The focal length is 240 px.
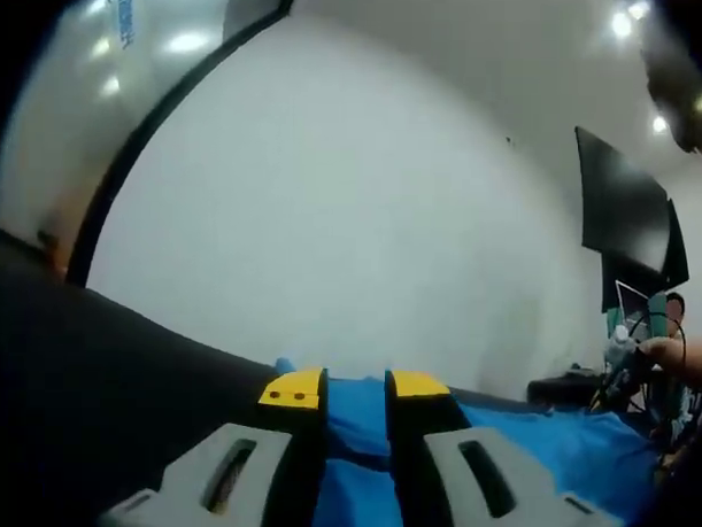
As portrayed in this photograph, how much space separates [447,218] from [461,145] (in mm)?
483

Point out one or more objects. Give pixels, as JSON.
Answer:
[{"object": "black screen", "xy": [622, 221]}, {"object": "dark table", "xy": [93, 376]}]

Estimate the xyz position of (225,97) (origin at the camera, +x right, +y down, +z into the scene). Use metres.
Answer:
(-0.442, -0.571, 0.611)

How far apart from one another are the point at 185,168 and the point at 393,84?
3.218 ft

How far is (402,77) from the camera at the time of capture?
3.189 feet

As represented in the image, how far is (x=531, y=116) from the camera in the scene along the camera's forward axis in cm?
114.6

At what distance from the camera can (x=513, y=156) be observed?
126.7 cm

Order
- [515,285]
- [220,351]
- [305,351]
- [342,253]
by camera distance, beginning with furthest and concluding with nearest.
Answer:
[515,285] → [342,253] → [305,351] → [220,351]

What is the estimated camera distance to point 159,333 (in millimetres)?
387

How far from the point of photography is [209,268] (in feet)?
1.763

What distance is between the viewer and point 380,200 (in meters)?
0.765

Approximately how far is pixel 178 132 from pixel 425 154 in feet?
3.038

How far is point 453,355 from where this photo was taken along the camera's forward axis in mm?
779

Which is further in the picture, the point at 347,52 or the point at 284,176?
the point at 347,52

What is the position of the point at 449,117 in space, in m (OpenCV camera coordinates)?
(0.517, -0.777, 1.045)

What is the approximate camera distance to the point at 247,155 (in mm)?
619

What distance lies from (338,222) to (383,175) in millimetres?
252

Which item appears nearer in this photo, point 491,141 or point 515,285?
point 515,285
